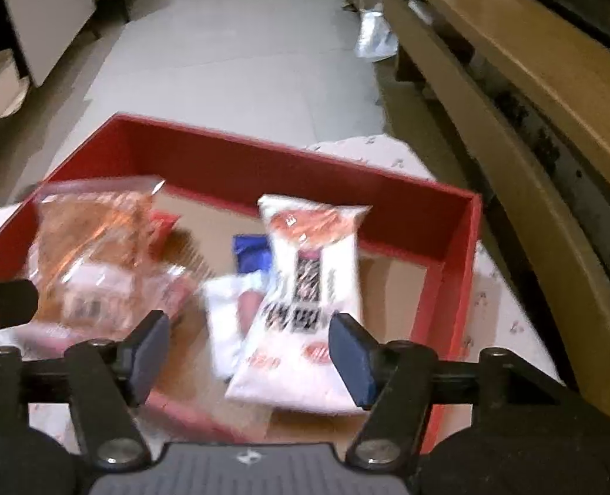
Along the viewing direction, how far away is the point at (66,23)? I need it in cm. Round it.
102 centimetres

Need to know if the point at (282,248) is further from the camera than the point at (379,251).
Nope

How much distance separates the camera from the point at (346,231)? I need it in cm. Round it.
26 centimetres

